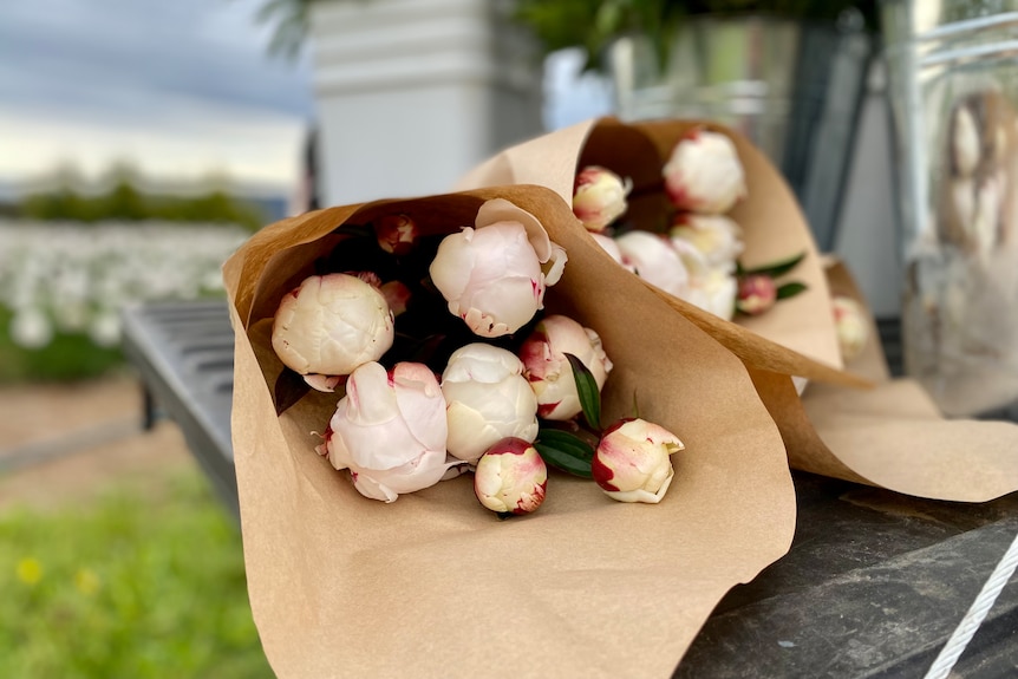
- narrower than 0.35 metres, the bouquet of peonies at (x=459, y=365)? Write 1 for yes and 0 for no.
- 1
- How far from the camera would you say the bouquet of peonies at (x=459, y=365) is? Use m.
- roughly 0.492 metres
- Measure the width of the white peony bloom at (x=497, y=269) from the image. Use m.
- roughly 0.054 metres
- the peony bud at (x=390, y=430), width
Use m.
- roughly 0.057 metres
- Before the grasp: does the pink peony bloom at (x=559, y=367) fit within a 0.02 metres grip aperture? Write 1 for yes and 0 for no.
- 0
- How far off is the peony bud at (x=390, y=430) from whoever took this picture? Use m.
- roughly 0.466 metres
